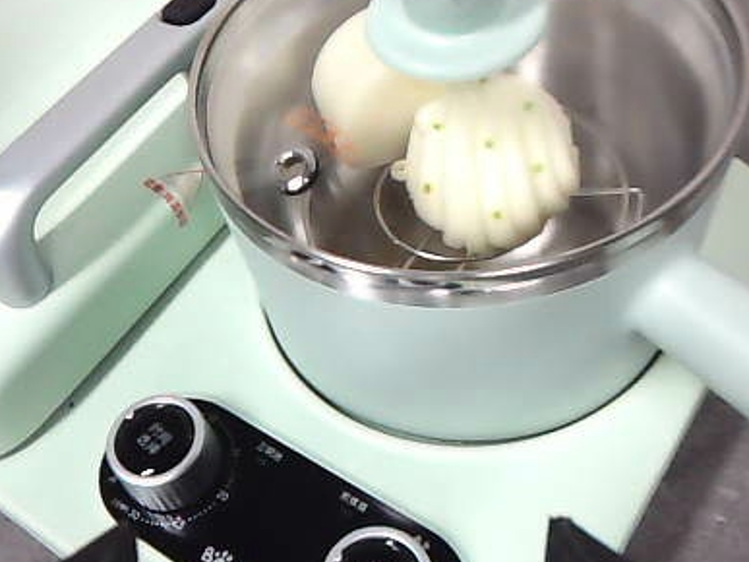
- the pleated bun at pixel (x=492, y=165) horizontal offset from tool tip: Right 5 centimeters.
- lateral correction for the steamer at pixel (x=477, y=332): Right 4 centimeters.
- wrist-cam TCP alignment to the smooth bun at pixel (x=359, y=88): Right 1 centimeter and up 5 centimeters.
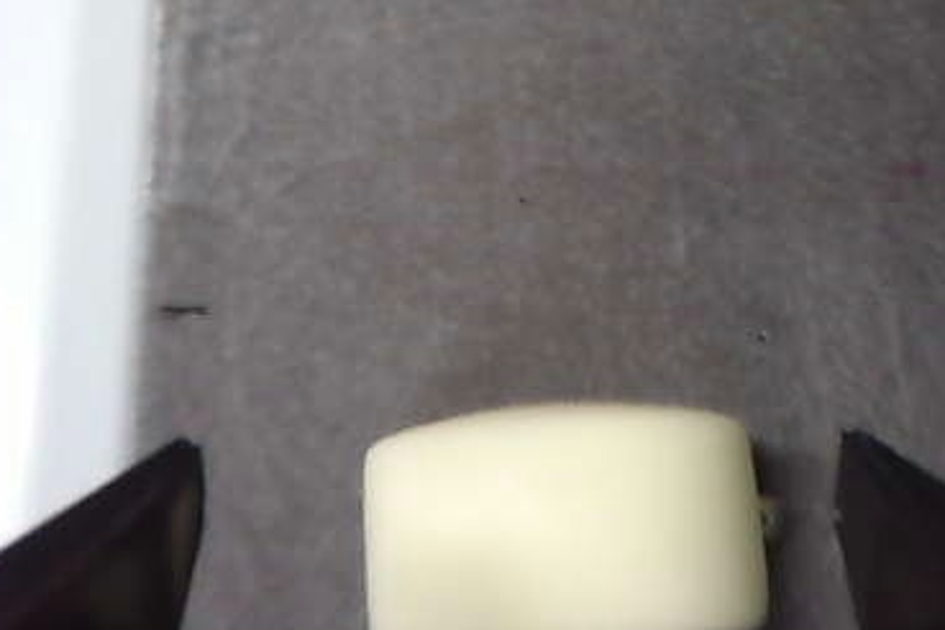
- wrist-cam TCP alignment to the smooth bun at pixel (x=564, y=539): Right 1 centimeter and down 3 centimeters.
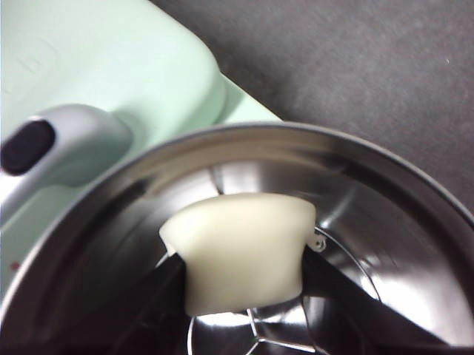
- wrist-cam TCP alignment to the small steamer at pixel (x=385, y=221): Right 4 centimeters and up 2 centimeters.
